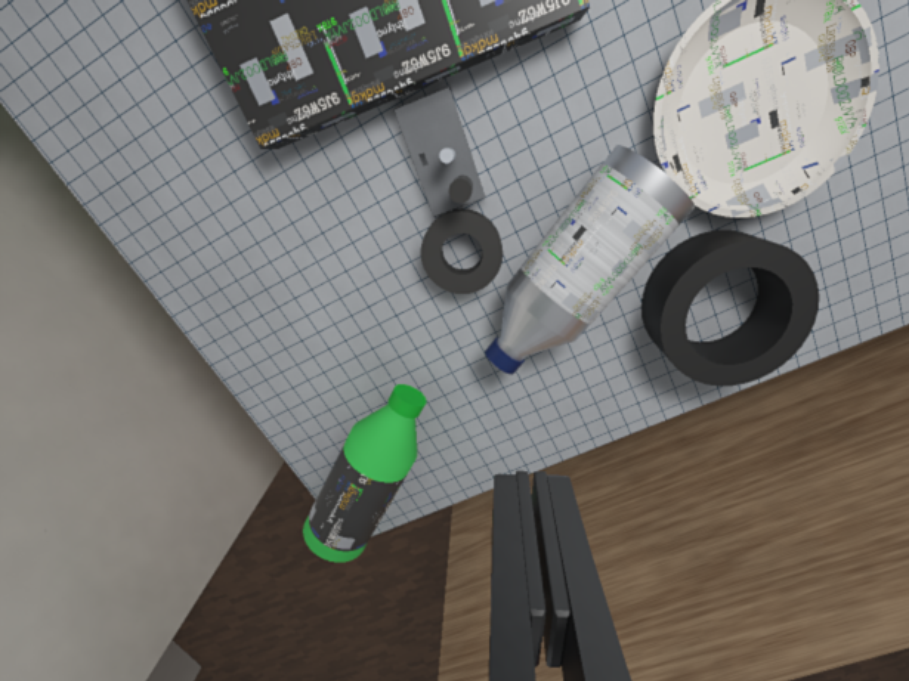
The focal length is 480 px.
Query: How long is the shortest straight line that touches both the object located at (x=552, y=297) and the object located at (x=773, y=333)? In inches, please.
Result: 1.0
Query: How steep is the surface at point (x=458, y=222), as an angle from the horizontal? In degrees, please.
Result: 0
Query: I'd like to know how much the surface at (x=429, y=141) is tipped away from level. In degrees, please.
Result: 0
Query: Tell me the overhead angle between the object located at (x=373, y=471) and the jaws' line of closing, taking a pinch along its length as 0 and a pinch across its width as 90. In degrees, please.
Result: 63
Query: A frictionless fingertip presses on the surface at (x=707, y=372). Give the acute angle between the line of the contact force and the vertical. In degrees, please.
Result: 0
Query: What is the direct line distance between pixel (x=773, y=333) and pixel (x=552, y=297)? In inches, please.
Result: 7.1
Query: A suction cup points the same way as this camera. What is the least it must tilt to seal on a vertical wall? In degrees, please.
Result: 68
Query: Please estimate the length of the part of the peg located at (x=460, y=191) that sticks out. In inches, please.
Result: 1.7
